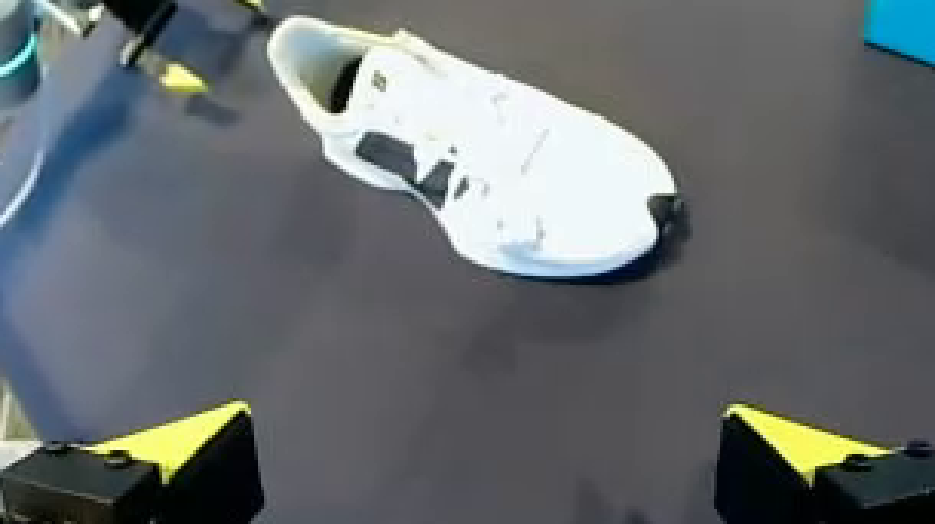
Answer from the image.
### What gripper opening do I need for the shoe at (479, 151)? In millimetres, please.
About 102 mm

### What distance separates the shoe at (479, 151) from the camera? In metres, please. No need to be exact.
About 0.38 m

